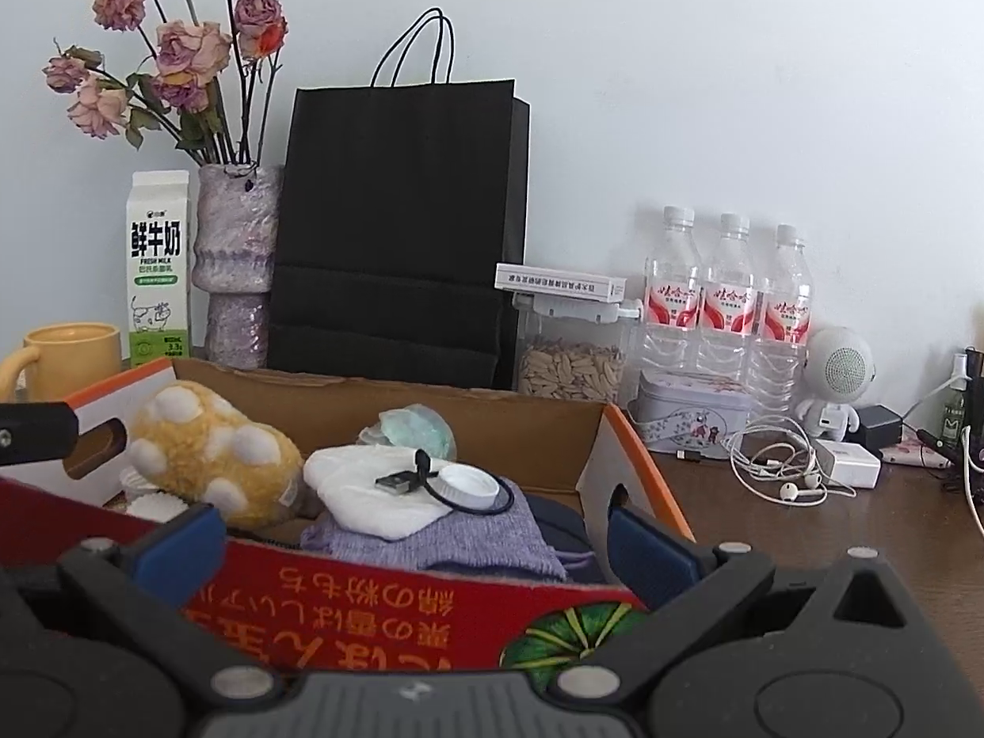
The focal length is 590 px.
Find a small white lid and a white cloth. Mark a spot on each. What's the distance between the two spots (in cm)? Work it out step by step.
Small white lid: pixel (463, 483), depth: about 27.0 cm
White cloth: pixel (344, 476), depth: about 26.4 cm
Difference across the image: about 5.5 cm
Depth difference = 27.0 - 26.4 = 0.6 cm
Straight-line distance = sqrt(difference across the image^2 + depth difference^2) = sqrt(5.5^2 + 0.6^2) = 5.5 cm
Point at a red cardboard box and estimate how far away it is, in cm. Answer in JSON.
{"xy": [291, 608], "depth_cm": 19.0}
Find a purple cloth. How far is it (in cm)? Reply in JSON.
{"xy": [506, 544], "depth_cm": 22.0}
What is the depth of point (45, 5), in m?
0.826
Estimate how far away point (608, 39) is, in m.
0.557
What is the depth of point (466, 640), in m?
0.184
